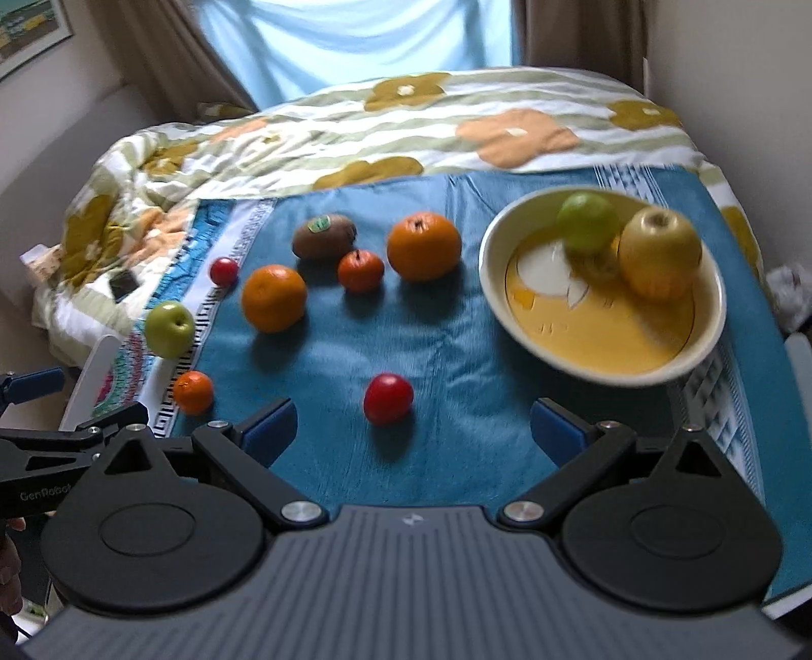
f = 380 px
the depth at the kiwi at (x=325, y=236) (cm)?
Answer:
about 34.2cm
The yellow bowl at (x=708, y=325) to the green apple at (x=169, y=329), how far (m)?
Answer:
about 0.447m
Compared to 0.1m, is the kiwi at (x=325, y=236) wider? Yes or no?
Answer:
no
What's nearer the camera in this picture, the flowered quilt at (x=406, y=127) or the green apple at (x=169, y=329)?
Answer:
the green apple
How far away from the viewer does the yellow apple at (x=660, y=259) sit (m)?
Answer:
about 0.229m
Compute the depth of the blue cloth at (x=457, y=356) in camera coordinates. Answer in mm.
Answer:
about 269mm
